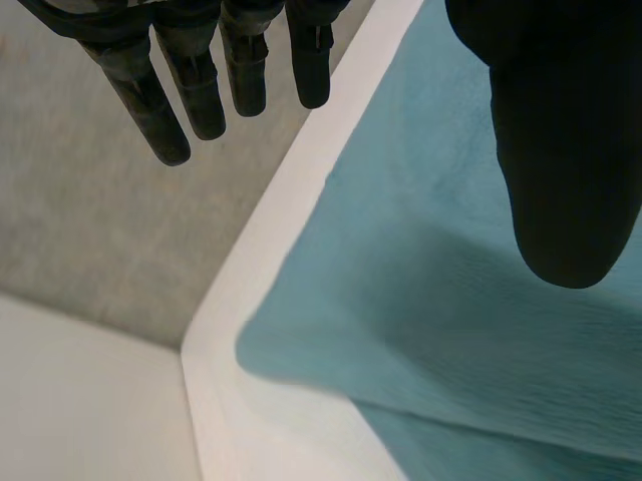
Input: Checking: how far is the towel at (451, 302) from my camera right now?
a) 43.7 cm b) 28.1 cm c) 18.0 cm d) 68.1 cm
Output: b
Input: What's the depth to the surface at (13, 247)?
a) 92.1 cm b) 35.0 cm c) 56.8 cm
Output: c
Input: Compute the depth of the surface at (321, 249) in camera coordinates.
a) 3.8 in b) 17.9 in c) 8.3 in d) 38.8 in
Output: b
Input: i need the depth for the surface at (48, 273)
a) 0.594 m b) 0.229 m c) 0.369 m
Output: a
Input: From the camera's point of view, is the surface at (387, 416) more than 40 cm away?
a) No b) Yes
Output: a
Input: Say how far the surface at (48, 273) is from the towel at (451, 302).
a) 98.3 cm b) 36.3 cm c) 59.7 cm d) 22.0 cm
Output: c
